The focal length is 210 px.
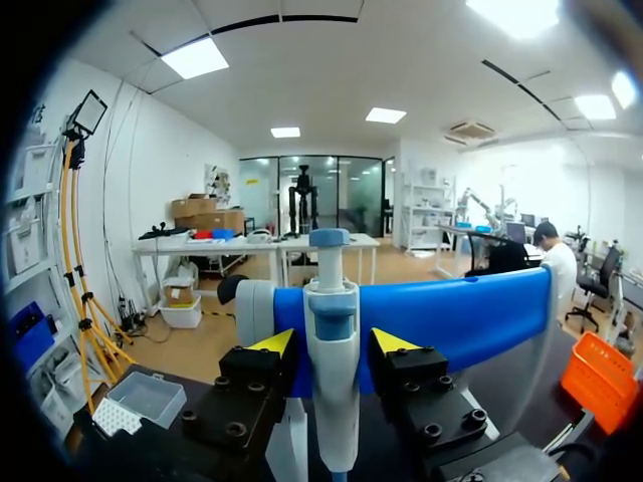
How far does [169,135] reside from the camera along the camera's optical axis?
2.021 meters

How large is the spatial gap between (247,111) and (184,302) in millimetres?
3034

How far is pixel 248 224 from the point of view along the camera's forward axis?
4.008 meters

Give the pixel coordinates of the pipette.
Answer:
[332, 331]

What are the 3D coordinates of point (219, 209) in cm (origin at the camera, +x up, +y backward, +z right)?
(86.7, -388.6, -230.2)

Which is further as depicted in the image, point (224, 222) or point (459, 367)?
point (224, 222)

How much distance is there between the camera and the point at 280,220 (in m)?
5.607

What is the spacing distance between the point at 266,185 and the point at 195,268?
360.0cm

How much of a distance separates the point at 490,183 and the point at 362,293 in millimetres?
6058

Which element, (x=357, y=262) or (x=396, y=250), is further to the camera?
(x=396, y=250)

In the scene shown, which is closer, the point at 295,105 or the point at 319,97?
the point at 319,97

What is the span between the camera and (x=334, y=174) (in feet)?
17.911

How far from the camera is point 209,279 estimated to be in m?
2.735

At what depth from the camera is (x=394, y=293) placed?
0.122m

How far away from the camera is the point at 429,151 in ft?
13.455

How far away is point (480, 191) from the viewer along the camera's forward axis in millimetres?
4227

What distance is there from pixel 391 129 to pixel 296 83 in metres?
2.319

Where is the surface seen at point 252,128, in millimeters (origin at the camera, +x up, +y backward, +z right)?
(2489, -3560, -1594)
